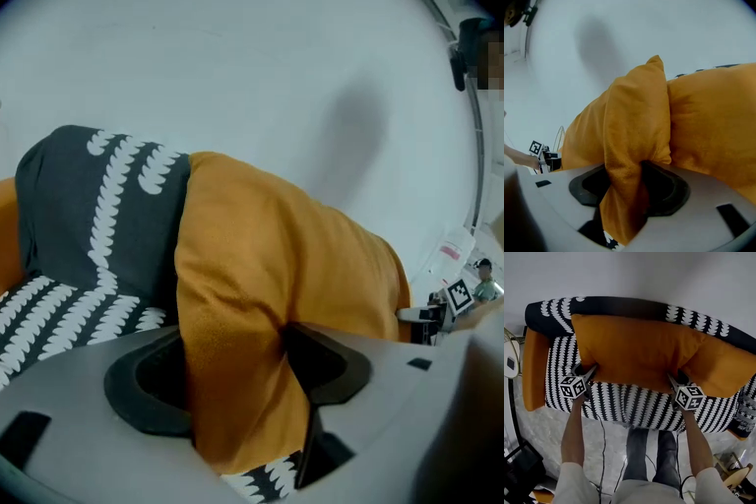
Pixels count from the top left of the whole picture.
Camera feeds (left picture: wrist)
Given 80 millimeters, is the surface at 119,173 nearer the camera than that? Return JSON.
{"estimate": false}
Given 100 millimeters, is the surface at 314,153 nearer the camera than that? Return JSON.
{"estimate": false}
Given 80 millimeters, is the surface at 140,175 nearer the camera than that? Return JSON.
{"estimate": false}
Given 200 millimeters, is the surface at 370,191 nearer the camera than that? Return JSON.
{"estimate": false}
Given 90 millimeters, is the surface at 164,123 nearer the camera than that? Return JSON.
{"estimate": false}
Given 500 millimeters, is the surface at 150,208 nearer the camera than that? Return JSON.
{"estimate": true}
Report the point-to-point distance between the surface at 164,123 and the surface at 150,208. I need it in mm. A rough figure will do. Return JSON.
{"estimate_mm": 174}
